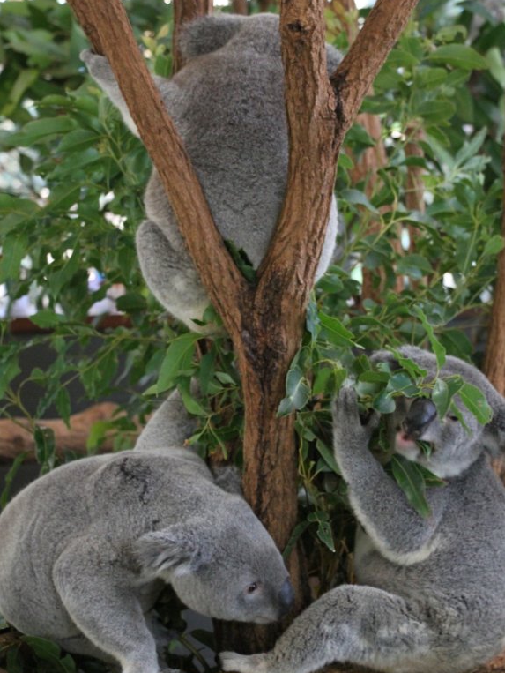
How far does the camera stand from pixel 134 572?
226 cm

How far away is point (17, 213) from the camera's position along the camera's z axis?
2.94 meters

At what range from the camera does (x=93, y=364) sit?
297 centimetres

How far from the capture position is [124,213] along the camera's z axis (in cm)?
292

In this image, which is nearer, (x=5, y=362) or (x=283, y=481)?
(x=283, y=481)

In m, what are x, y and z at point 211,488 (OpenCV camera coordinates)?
(-0.11, 0.40, 2.34)

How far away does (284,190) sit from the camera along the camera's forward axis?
241 centimetres

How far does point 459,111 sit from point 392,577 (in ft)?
7.34

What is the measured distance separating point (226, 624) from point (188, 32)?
1.72m

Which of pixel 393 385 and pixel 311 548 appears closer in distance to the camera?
pixel 393 385

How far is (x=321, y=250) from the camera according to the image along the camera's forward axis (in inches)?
84.3

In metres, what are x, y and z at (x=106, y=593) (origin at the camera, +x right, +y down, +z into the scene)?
(-0.36, 0.64, 2.21)

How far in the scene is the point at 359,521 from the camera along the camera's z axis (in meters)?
2.37

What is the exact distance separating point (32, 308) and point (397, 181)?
3.30 metres

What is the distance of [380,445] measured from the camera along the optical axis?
91.7 inches

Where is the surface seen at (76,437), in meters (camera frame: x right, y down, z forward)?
(-0.85, 0.49, 4.32)

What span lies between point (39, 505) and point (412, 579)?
104cm

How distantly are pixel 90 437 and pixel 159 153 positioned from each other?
5.43 ft

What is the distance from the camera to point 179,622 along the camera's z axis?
277 cm

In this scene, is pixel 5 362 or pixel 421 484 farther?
pixel 5 362

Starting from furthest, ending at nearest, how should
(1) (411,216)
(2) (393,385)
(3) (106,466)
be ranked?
(1) (411,216) > (3) (106,466) > (2) (393,385)

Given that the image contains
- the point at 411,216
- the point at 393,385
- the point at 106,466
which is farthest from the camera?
the point at 411,216

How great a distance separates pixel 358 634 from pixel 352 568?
37 cm
